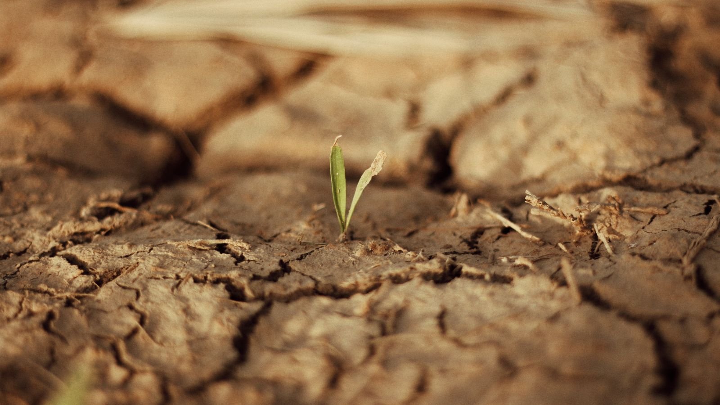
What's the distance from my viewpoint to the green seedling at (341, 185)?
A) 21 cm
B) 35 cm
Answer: A
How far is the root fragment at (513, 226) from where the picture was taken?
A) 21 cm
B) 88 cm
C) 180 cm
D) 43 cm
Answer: A
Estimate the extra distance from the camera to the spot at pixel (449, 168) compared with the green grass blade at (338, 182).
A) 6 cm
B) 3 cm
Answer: A
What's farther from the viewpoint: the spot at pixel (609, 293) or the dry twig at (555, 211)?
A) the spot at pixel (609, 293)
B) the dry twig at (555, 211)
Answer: B
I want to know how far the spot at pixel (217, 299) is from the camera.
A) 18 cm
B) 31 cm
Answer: A
